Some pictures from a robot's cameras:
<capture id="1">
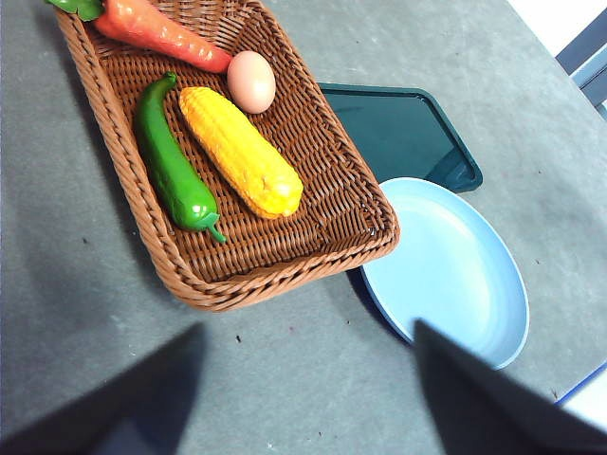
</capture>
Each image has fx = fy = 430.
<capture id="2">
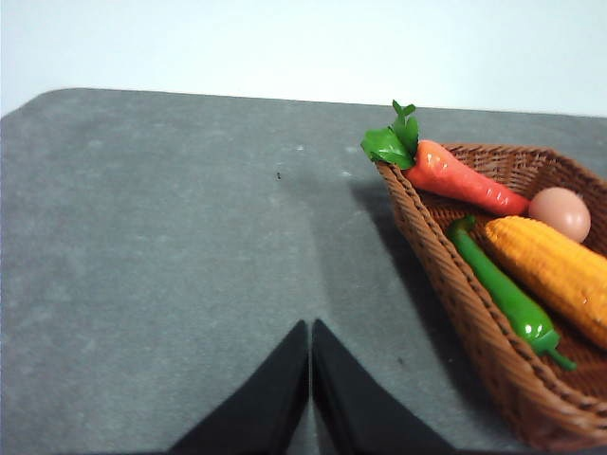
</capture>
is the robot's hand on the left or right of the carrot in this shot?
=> left
